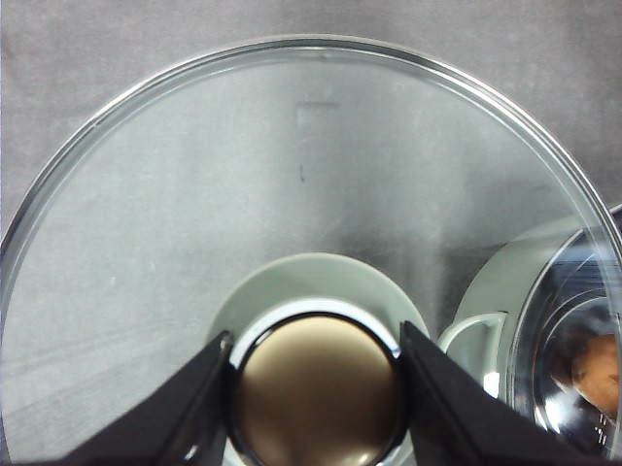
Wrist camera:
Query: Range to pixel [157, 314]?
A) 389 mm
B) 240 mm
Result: A) 389 mm
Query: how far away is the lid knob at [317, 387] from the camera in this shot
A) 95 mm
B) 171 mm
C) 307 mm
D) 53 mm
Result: A) 95 mm
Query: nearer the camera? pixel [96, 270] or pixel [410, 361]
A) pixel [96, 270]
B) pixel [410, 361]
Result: B) pixel [410, 361]
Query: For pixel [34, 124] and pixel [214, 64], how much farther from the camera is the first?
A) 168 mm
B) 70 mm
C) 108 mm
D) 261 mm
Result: D) 261 mm
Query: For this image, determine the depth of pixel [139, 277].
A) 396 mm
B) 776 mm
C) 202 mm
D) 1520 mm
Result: A) 396 mm
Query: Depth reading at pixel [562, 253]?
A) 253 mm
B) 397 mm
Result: A) 253 mm
